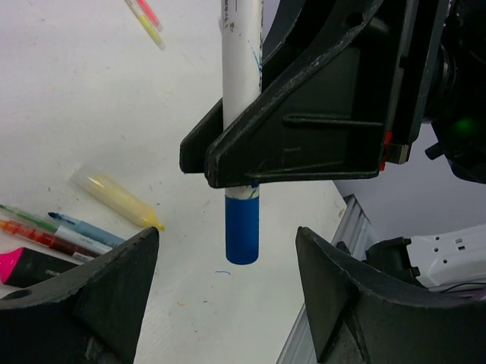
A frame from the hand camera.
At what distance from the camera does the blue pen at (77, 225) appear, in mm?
~256mm
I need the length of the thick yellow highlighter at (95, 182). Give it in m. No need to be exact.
~0.10m
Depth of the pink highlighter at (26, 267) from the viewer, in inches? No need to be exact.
~8in
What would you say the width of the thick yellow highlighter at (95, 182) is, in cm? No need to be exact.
~2cm
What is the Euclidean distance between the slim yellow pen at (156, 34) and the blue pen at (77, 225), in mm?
~318mm
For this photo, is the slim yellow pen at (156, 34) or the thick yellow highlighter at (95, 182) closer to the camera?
the thick yellow highlighter
